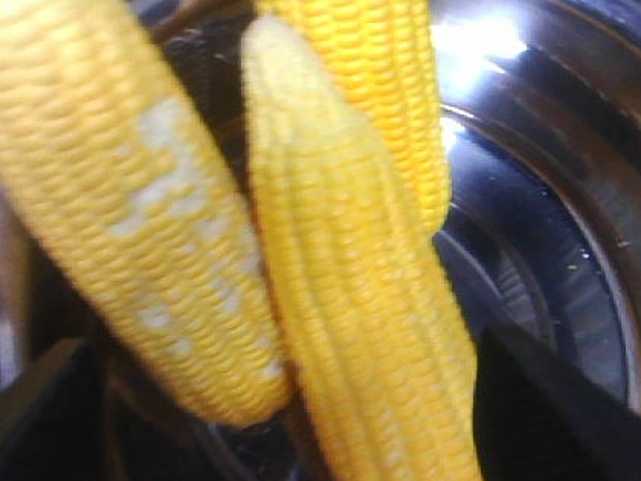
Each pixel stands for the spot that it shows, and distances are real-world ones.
distance from point 203,414 to point 11,338 is roughly 2.1in
Point 389,72 has a depth from the camera of 7.2in.
Along the camera's viewing axis, point 203,414 is 8.0in out.
Between point 225,225 and point 510,400, the nearer to the camera turns out to be point 510,400.
Point 64,226 is at a depth of 6.1in.
Measured point to point, point 510,400 and point 357,422 are 3.1in apart.
Point 357,422 has a depth from the camera of 7.1in.
